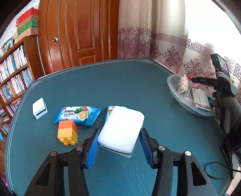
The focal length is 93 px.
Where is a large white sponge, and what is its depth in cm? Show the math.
Pixel: (121, 130)
Edge pixels: (104, 123), (138, 136)
Span in the image = √((138 − 104)² + (136 − 123)²) = 36 px
Physical span ≈ 4.4 cm
Depth = focal length × physical span / span in the image = 93 × 4.4 / 36 = 11.4 cm
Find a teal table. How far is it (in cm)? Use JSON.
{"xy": [120, 81], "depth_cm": 32.0}
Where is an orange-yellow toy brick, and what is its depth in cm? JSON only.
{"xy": [68, 132], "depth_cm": 14.4}
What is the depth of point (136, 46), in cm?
52.4
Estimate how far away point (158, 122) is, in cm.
20.5
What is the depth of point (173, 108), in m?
0.238
